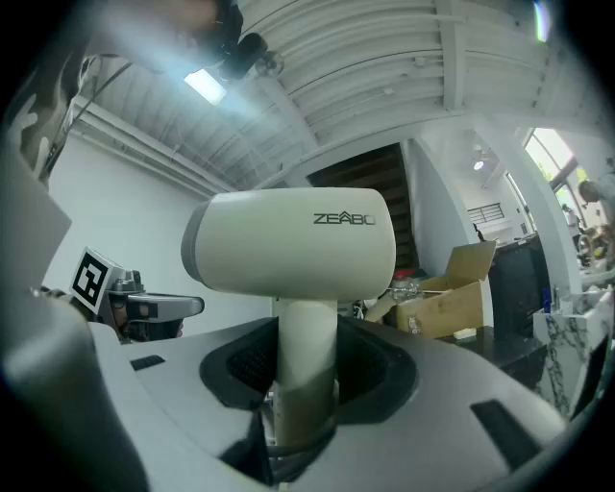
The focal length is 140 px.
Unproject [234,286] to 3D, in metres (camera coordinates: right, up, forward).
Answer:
(-0.045, -0.025, 0.082)

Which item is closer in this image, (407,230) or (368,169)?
(368,169)

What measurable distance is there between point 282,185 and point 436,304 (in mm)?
2380

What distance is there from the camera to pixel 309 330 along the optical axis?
3.00 inches

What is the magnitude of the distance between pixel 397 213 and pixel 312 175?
4.486 ft

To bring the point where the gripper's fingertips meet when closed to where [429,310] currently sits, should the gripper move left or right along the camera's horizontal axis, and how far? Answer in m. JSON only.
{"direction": "right", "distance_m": 0.714}

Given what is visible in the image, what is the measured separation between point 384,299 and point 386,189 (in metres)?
1.57

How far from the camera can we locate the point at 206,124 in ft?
3.72

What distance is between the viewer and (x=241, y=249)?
0.07 metres

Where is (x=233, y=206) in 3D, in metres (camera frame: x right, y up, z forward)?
(-0.044, 0.024, 0.080)

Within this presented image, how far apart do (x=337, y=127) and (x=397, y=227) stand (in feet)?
5.54

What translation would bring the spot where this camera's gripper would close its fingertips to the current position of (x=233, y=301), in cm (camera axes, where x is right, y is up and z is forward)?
(-113.2, -78.8, 187.7)

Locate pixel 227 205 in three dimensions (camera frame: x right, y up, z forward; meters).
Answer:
(-0.050, 0.025, 0.081)

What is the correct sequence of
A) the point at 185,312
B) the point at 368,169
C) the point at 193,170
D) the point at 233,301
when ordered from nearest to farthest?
the point at 185,312 < the point at 193,170 < the point at 368,169 < the point at 233,301

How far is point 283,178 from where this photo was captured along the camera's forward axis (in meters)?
1.78

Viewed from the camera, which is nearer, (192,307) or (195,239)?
(195,239)

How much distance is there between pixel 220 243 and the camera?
0.243 feet

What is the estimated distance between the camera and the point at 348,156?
4.958 ft

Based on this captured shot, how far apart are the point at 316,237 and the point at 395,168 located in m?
2.23

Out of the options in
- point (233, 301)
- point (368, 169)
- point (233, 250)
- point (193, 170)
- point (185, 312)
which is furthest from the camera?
point (233, 301)

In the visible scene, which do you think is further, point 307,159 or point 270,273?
point 307,159

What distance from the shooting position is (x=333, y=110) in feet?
3.92

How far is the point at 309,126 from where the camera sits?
1365 millimetres

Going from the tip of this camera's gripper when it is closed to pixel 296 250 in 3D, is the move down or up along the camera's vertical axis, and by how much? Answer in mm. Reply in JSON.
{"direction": "up", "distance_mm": 51}

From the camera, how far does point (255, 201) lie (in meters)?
0.08

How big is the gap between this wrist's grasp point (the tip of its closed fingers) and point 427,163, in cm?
182.8

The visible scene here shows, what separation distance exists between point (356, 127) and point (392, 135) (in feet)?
1.29
